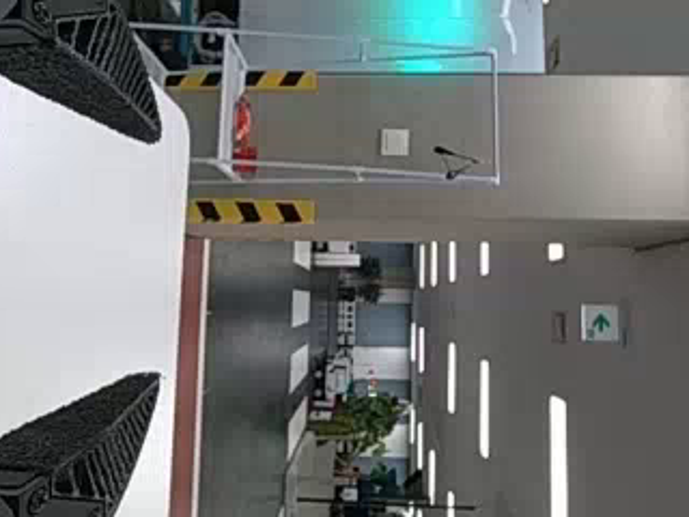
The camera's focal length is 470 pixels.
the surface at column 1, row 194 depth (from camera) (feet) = 1.0
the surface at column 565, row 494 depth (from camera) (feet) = 12.1
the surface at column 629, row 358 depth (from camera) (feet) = 9.4
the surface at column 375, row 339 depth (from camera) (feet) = 33.6
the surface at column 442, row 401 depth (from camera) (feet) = 27.6
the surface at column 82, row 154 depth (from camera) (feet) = 1.3
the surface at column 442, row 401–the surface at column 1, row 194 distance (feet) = 28.7
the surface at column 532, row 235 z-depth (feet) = 8.2
